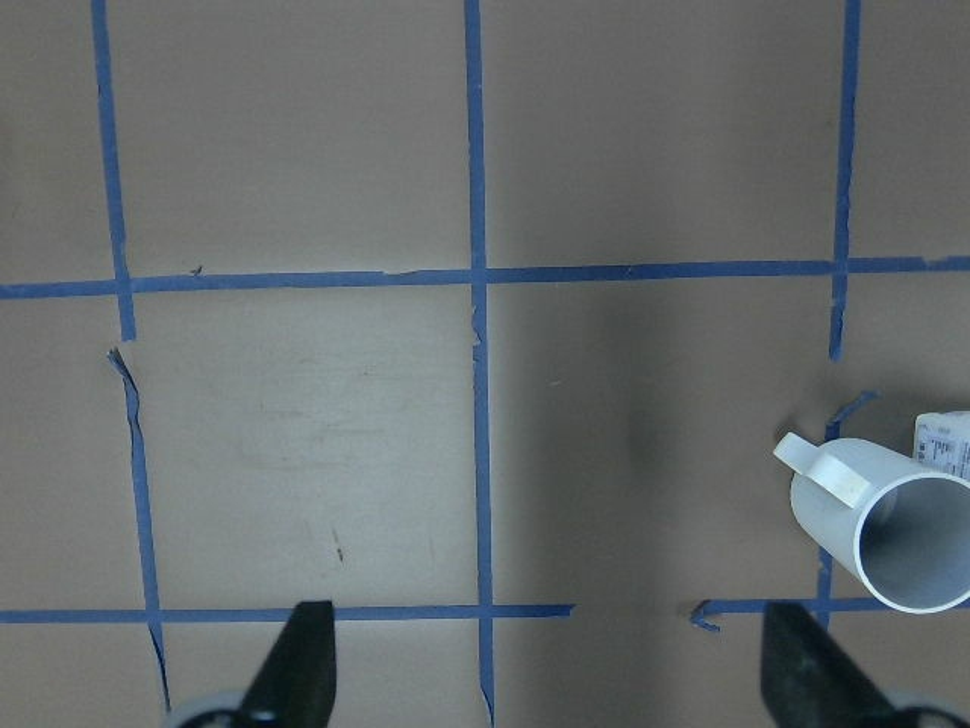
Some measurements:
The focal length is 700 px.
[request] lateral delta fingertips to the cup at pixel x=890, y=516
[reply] right by 10.3 in
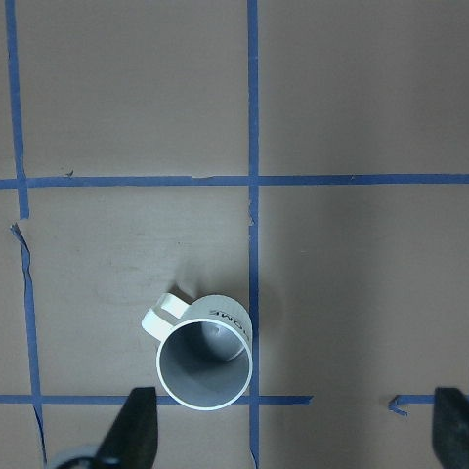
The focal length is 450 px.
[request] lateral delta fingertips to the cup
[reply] left by 2.7 in
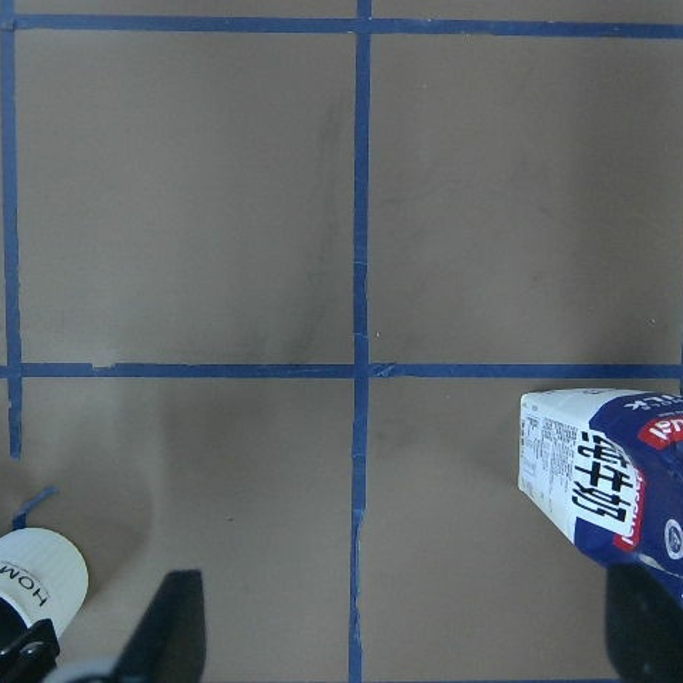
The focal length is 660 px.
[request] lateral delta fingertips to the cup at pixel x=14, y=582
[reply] left by 8.7 in
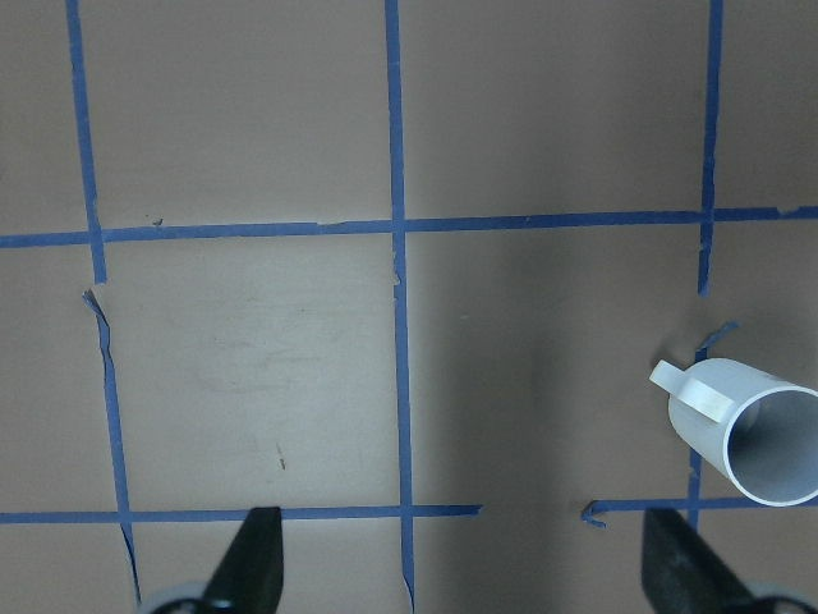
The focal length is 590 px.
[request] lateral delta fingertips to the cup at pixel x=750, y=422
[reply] right by 10.2 in
